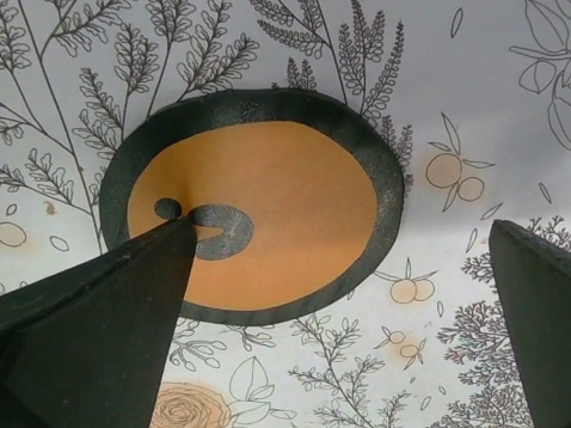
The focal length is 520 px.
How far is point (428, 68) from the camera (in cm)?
13.3
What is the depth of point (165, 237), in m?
0.126
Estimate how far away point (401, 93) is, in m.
0.136
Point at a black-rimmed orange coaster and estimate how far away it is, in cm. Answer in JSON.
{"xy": [264, 163], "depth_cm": 14.2}
